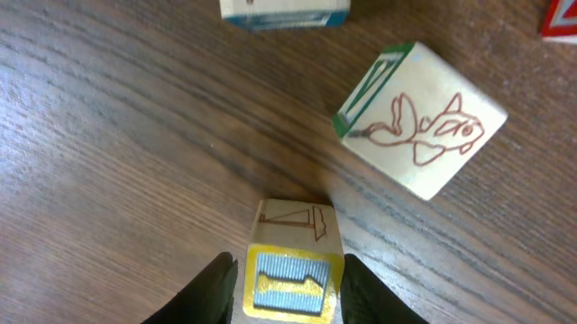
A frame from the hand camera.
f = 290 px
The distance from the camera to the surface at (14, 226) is 12.8 centimeters.
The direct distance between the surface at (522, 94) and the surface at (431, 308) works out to 9.5 centimeters.
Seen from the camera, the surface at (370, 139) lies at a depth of 7.5 centimeters.
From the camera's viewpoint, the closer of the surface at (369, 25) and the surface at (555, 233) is the surface at (369, 25).
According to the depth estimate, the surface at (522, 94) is 9.8 centimeters from the camera.
